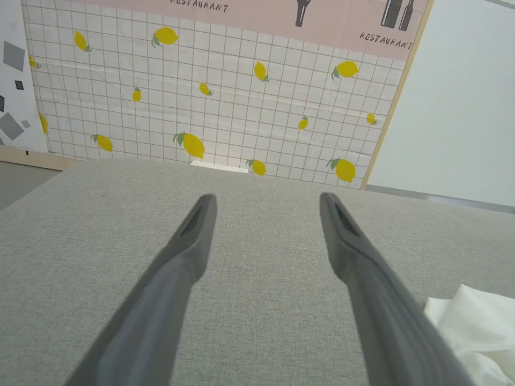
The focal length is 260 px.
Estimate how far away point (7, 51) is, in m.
0.85
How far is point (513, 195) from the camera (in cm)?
123.4
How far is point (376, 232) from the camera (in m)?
0.38
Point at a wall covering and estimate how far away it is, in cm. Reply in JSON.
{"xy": [240, 83], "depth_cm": 89.3}
